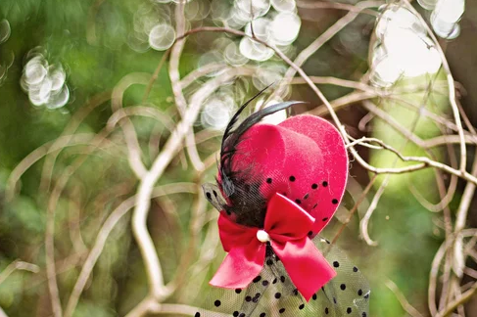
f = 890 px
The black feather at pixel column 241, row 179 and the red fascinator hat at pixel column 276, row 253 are 0.076 metres apart.
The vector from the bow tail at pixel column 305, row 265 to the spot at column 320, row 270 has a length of 0.014 metres.
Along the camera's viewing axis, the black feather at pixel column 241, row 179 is 0.813 metres out.
